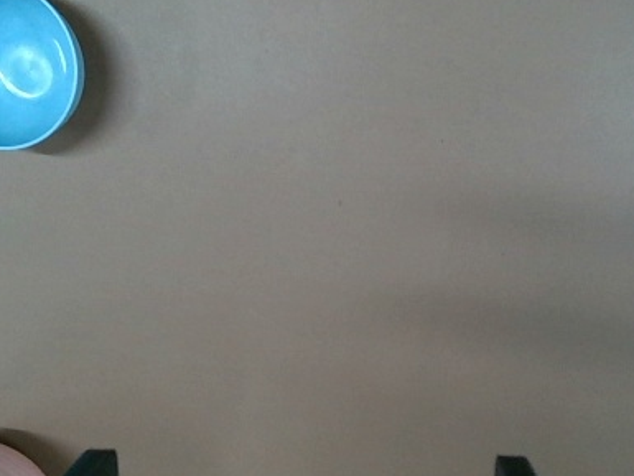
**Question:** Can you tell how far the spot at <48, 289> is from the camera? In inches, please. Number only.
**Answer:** 24.3

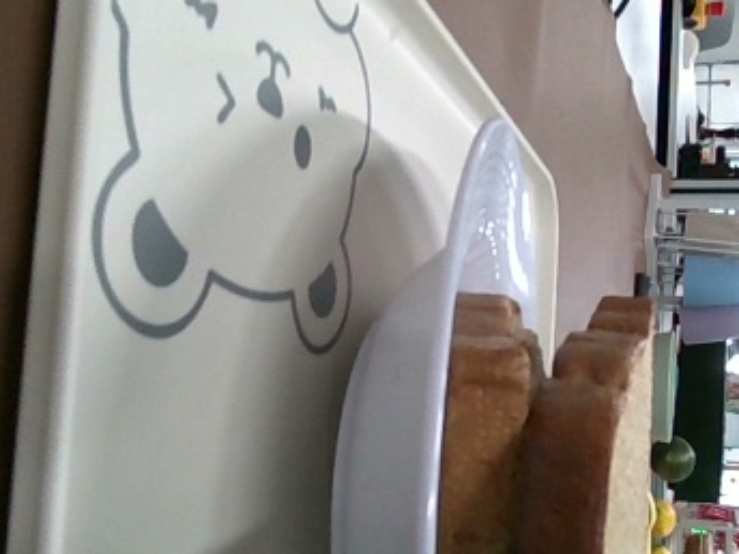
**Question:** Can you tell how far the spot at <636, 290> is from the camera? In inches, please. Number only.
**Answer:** 41.6

